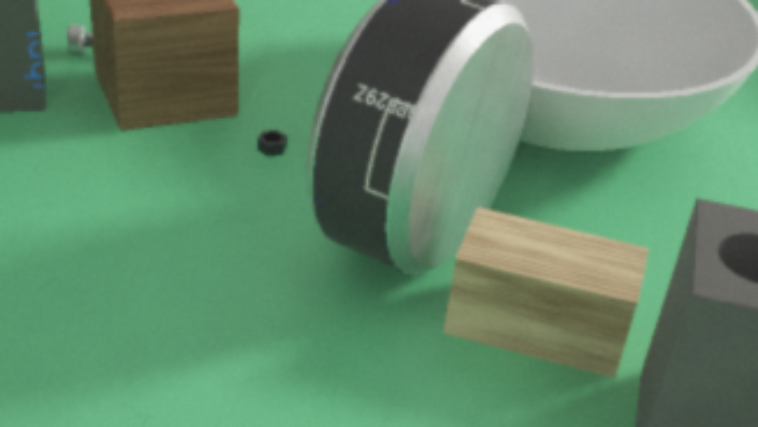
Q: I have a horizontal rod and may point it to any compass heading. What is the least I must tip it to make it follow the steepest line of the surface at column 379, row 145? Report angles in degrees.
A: 68
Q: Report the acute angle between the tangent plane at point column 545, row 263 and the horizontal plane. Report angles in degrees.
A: 0
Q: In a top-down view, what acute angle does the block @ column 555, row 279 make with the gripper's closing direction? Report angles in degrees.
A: 18
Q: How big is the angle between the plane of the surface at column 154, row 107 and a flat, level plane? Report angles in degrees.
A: 90
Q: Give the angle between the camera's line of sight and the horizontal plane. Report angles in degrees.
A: 34
